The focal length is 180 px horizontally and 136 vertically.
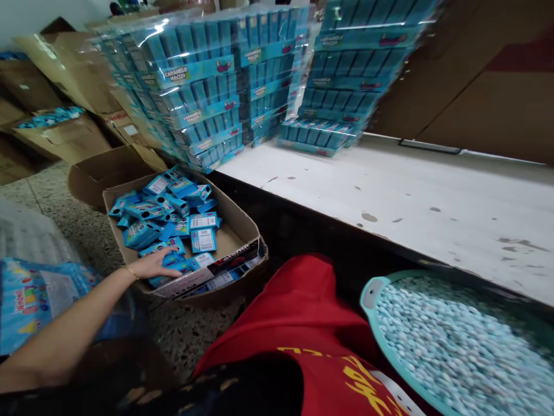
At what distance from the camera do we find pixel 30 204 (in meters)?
1.143

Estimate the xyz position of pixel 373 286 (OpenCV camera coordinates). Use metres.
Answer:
(0.203, 0.234, 0.484)

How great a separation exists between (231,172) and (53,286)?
0.748 meters

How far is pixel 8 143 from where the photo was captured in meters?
1.070

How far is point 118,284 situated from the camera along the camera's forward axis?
0.251m

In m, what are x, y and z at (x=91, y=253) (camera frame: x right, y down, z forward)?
(-1.261, 0.421, 0.943)

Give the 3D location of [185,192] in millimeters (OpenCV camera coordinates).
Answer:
(-299, -68, 530)

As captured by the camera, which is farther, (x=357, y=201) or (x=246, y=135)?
(x=246, y=135)

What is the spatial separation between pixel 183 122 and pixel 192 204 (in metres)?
0.335

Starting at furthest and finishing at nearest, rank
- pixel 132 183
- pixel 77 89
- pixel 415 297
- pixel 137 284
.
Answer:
pixel 77 89, pixel 132 183, pixel 415 297, pixel 137 284

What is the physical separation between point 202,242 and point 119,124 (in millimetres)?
1904

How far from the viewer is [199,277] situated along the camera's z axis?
1.345ft

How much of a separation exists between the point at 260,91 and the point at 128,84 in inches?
13.98

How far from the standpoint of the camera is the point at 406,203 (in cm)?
53.8

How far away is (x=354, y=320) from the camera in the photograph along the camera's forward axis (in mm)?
413

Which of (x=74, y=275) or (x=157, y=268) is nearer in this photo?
(x=157, y=268)

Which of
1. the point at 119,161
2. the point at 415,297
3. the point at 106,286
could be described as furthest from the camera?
the point at 119,161

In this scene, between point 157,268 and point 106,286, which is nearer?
point 106,286

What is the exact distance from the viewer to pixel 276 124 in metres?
0.714

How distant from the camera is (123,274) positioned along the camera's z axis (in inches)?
10.63

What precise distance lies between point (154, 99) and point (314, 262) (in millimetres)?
662

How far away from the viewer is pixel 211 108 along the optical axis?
1.411 ft

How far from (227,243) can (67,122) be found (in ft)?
6.263
